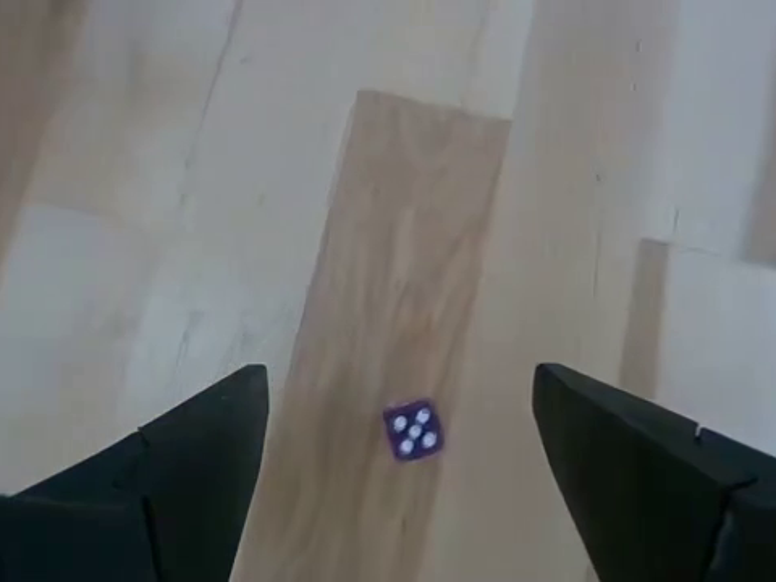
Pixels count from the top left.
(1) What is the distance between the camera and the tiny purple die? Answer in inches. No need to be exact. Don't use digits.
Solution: six inches
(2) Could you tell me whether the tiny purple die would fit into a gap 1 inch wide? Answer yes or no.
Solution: yes
